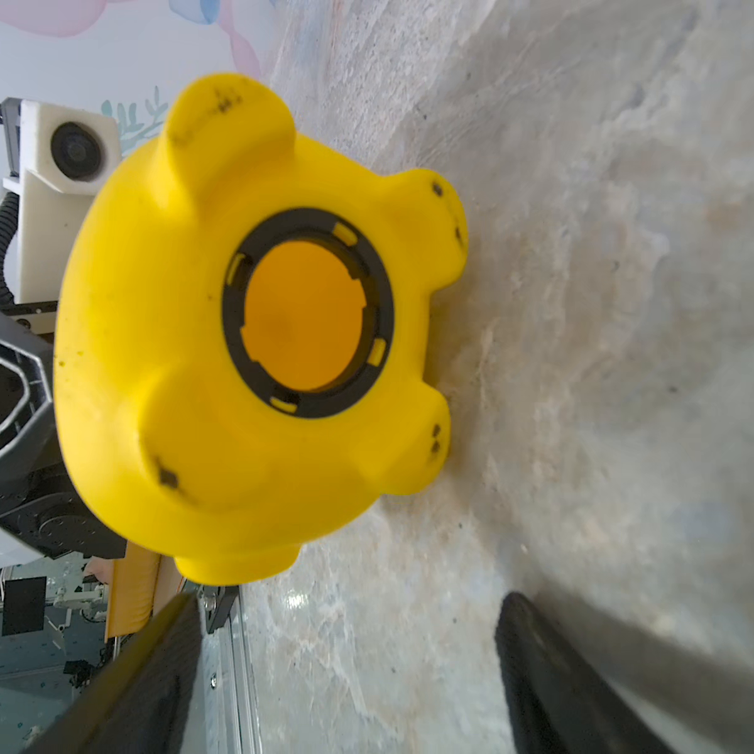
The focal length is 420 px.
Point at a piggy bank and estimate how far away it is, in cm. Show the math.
Position in the image: (251, 409)
Edge pixels: (156, 551), (355, 163)
Size in the image = √((355 − 156)² + (551 − 163)²) = 436 px
Real size ≈ 9.0 cm
Depth = focal length × real size / size in the image = 420 × 9.0 / 436 = 8.7 cm
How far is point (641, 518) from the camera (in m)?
0.076
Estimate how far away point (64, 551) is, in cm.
31.6
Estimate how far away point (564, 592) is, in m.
0.087
